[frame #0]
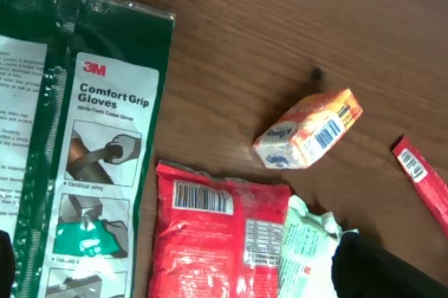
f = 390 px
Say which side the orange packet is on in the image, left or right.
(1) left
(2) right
(2)
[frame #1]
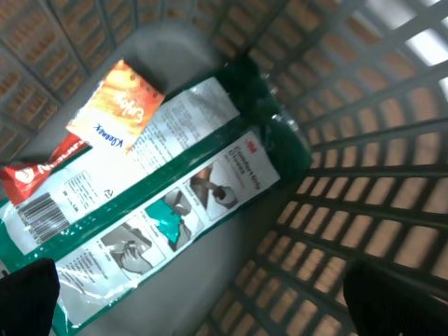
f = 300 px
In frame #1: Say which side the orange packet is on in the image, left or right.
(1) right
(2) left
(2)
